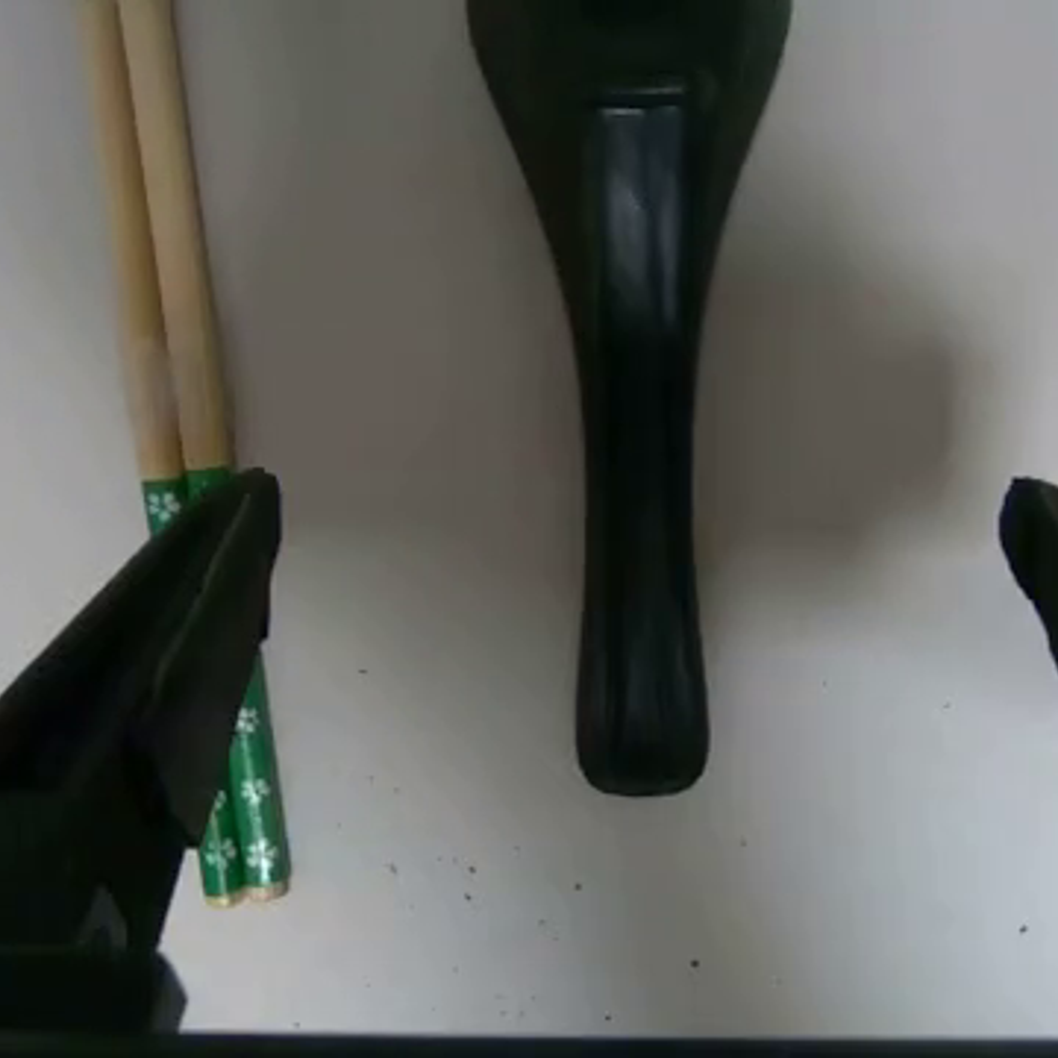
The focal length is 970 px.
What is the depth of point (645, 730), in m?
0.156
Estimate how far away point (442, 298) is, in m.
0.171
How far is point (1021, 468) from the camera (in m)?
0.168
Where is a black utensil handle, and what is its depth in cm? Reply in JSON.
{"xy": [645, 674], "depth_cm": 15.6}
